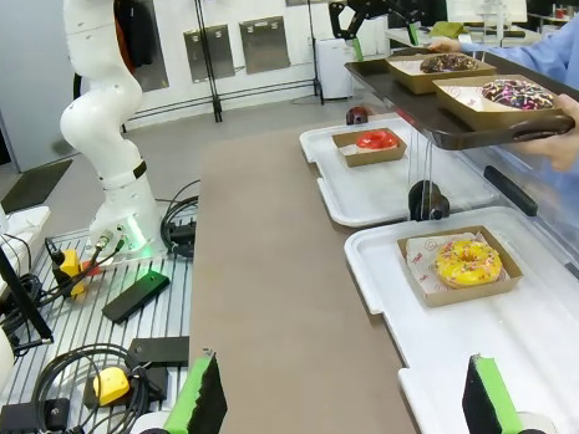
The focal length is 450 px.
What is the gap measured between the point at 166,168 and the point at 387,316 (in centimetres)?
291.2

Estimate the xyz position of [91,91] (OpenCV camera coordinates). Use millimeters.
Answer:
(-430, -274, 892)

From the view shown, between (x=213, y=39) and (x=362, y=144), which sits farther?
(x=213, y=39)

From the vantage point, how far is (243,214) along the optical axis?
85.2cm

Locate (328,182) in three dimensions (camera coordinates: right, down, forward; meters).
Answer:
(0.077, -0.070, 0.905)

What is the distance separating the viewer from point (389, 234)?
0.685 m

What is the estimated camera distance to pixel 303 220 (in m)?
0.798

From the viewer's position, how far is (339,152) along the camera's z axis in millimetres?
998

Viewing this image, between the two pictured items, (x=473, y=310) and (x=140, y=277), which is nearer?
(x=473, y=310)

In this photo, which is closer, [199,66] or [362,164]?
[362,164]

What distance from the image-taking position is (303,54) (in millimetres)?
4107

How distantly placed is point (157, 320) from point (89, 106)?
0.464 meters

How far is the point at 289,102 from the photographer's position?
13.852 feet

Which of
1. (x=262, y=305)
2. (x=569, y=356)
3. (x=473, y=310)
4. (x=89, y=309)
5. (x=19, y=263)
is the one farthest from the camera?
(x=19, y=263)

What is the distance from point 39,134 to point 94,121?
3.673 m

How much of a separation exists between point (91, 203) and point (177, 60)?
5.850ft

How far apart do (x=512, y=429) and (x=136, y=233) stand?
40.06 inches

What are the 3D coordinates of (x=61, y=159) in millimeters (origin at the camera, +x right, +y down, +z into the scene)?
(-2202, -570, 3974)

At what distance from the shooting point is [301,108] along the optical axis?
4.030 metres

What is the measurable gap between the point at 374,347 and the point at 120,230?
0.707 m

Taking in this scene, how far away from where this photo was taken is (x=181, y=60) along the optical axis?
4.039m

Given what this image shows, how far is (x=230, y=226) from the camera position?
0.816 meters

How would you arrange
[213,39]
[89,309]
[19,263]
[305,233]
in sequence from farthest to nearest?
[213,39]
[19,263]
[89,309]
[305,233]
